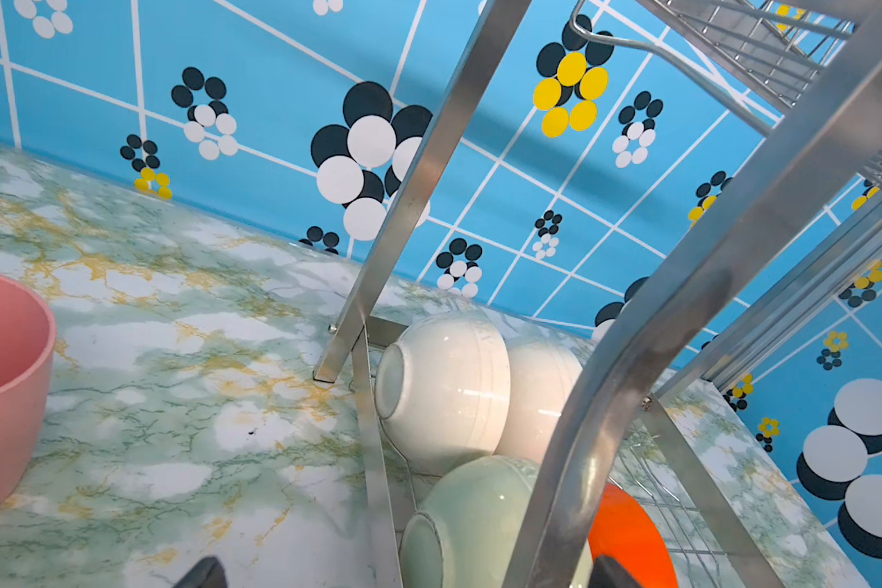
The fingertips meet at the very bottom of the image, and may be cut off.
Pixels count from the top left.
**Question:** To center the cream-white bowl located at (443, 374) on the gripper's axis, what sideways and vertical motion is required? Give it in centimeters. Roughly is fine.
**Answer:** Shift 3 cm to the right and 8 cm down.

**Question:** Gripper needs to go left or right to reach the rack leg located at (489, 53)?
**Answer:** It's right for the rack leg located at (489, 53).

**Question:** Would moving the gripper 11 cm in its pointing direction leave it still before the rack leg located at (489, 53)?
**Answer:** yes

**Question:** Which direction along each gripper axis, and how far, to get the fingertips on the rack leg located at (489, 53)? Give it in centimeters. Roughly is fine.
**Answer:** The fingertips will meet the rack leg located at (489, 53) after a gripper-frame move of 5 cm to the right, 9 cm up and 25 cm forward.

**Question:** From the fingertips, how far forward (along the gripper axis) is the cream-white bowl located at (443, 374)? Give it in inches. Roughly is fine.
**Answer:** Approximately 8 in.

